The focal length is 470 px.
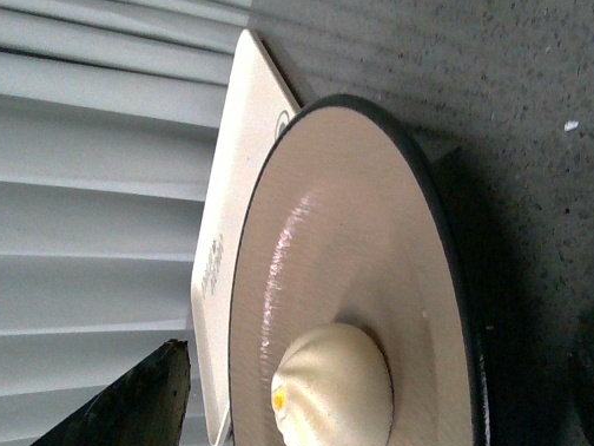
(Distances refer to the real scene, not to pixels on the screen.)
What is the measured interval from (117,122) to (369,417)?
545 millimetres

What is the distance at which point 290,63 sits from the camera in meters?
0.381

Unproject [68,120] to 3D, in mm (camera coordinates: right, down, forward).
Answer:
(-271, -121, 584)

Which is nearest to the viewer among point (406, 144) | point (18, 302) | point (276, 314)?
point (406, 144)

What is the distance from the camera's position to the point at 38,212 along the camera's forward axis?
0.635 metres

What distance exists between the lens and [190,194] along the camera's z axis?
652 millimetres

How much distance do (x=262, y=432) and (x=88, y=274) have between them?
57.6 cm

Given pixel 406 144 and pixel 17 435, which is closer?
pixel 406 144

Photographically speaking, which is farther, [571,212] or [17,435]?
[17,435]

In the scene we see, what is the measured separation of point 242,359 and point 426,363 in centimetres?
14.8

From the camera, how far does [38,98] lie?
21.26 inches

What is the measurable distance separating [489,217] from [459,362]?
0.240ft

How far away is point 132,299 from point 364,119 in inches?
27.43

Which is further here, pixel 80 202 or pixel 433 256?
pixel 80 202

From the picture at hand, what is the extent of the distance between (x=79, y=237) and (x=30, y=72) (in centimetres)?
22.9

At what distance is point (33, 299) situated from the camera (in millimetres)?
715

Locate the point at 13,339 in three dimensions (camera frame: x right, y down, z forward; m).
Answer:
(-0.446, 0.184, 0.757)

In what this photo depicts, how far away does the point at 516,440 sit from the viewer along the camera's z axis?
14.4 cm

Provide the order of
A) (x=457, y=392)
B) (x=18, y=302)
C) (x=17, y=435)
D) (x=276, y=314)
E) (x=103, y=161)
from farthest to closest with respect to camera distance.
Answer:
(x=17, y=435) → (x=18, y=302) → (x=103, y=161) → (x=276, y=314) → (x=457, y=392)

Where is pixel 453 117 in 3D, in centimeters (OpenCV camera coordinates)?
(6.3, -4.2, 18.7)

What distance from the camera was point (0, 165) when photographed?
21.87 inches

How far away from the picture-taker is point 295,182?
0.232 metres

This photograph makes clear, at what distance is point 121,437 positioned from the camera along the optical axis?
0.239 feet
